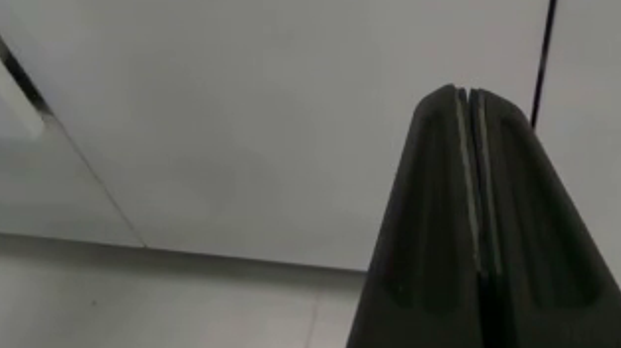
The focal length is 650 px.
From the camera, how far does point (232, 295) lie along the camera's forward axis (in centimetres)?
74.5

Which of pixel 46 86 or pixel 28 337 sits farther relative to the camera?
pixel 28 337

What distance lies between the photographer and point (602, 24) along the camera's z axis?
0.35 meters

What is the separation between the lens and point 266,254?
66.1 cm

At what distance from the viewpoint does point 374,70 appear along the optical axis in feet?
1.39

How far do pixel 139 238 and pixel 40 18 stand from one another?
0.945 ft

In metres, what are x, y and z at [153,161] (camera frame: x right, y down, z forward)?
(-0.127, -0.012, 0.567)

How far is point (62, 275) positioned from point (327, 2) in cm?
54.5

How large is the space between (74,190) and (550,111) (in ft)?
1.43

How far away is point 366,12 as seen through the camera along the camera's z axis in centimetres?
38.5

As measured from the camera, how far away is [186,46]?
17.47 inches

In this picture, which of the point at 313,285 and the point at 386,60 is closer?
the point at 386,60

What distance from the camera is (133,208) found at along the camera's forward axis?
2.102 ft

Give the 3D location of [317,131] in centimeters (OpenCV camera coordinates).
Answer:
(0.7, -3.2, 48.8)

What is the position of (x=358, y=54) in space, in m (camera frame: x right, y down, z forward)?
(0.032, -0.078, 0.416)

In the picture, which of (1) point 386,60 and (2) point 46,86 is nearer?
(1) point 386,60

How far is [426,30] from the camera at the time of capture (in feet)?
1.27

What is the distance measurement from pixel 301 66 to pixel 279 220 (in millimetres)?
207

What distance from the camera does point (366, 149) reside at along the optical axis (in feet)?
1.62

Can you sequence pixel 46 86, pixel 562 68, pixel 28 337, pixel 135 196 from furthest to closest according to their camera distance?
pixel 28 337 > pixel 135 196 > pixel 46 86 > pixel 562 68

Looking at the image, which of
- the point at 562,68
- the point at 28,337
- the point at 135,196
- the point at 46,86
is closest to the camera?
the point at 562,68

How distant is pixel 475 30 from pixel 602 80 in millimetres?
92

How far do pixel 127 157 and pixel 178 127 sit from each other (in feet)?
0.24
